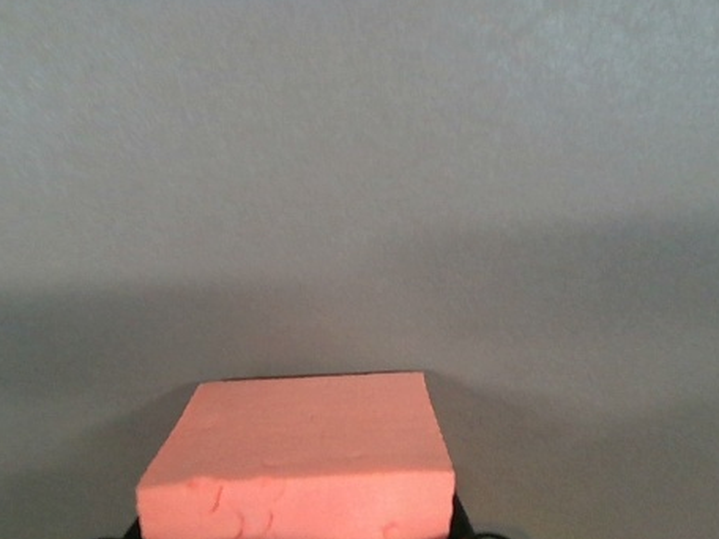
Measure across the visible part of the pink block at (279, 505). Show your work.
Actual size ≈ 6.0 cm
Endpoints: (137, 505), (450, 505)
Size in pixels = 450 - 137 = 313 px
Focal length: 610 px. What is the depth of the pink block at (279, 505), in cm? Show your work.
Distance from the camera = focal length × actual size / size in pixels = 610 × 6.0 / 313 = 11.7 cm
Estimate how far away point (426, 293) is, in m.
0.17
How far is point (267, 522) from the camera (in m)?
0.12
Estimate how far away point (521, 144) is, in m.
0.17
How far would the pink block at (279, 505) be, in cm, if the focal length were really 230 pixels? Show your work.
Distance from the camera = focal length × actual size / size in pixels = 230 × 6.0 / 313 = 4.4 cm
